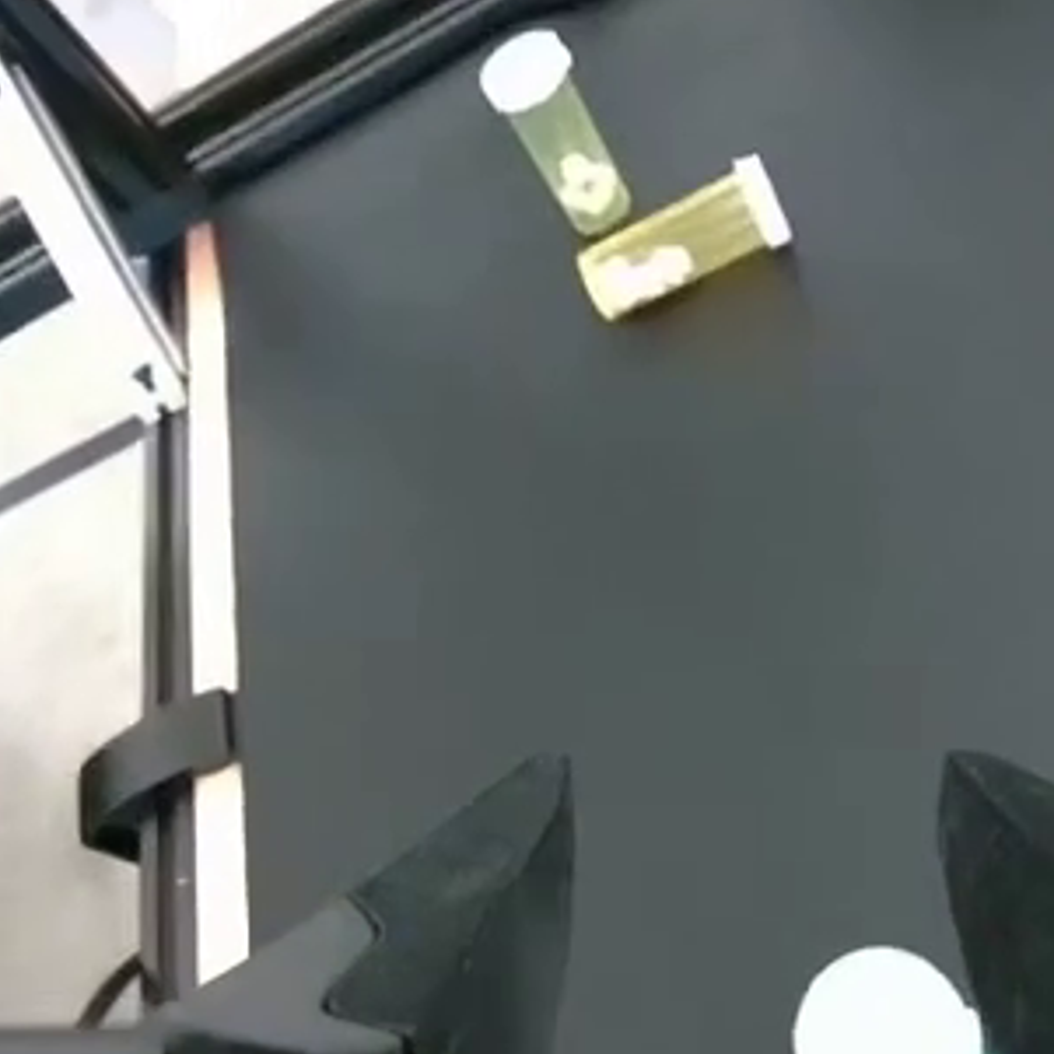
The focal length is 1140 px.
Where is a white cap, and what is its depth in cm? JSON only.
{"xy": [527, 68], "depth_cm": 34.4}
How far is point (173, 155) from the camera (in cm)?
48.1
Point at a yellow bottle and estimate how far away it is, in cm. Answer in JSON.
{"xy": [723, 225], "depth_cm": 34.1}
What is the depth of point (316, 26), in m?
0.49
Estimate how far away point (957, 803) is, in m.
0.10
